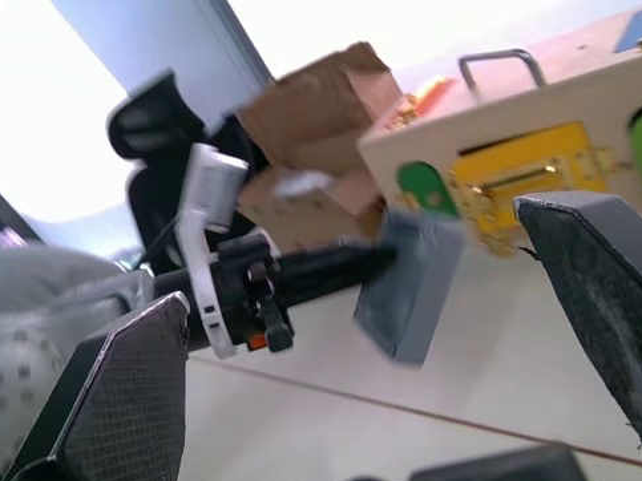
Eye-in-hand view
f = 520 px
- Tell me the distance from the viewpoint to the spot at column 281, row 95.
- 26.6 in
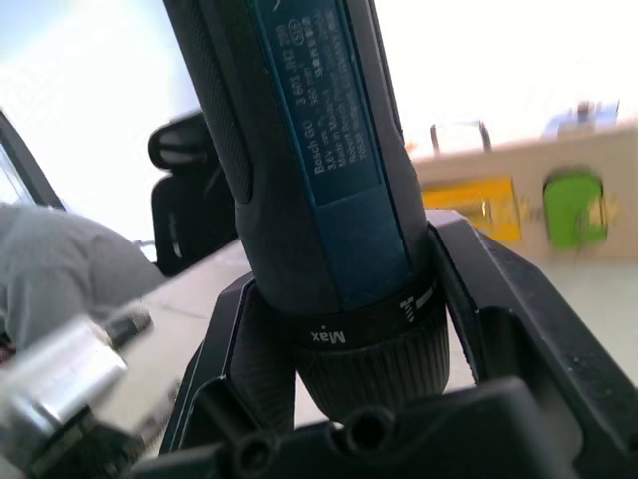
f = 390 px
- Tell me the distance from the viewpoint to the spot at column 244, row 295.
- 3.1 in
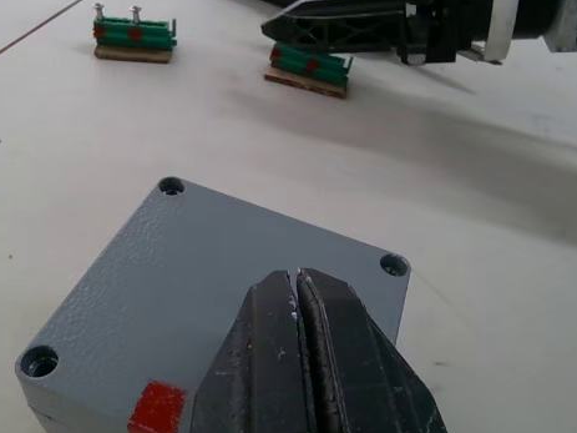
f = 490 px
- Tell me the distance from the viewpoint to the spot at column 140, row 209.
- 5.3 in
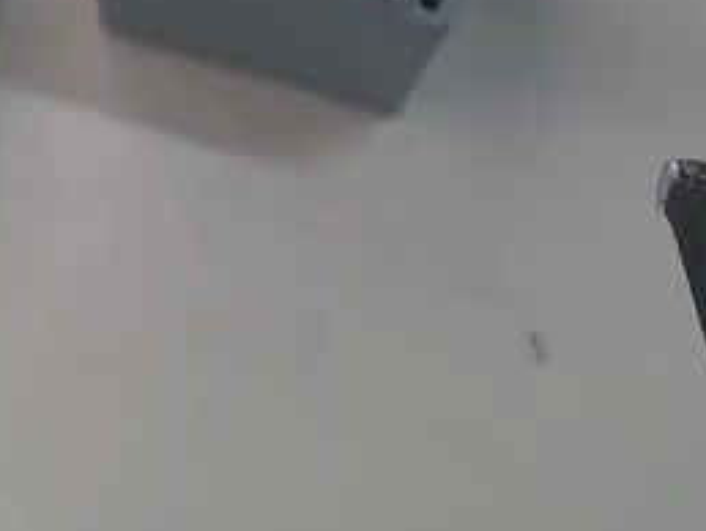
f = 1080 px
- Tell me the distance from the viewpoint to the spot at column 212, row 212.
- 8.7 in
